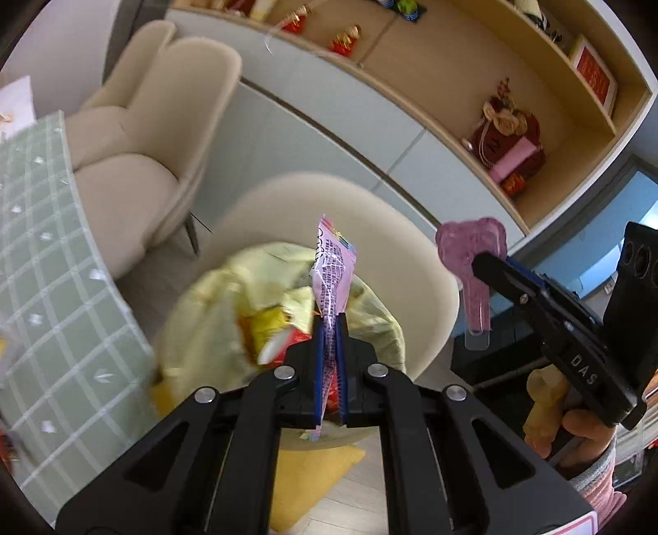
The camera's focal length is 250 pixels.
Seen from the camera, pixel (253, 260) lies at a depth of 23 centimetres.
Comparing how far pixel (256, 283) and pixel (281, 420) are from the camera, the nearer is pixel (281, 420).
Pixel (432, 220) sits 68 centimetres from the camera.
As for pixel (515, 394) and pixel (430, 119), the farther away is pixel (515, 394).
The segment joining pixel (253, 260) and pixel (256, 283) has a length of 2 centimetres.
